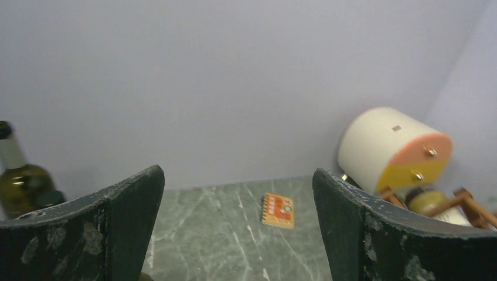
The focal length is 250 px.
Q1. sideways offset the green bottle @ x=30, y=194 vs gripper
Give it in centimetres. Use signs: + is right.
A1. -33.8

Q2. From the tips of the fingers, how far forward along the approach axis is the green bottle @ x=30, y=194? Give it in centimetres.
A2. 10.1

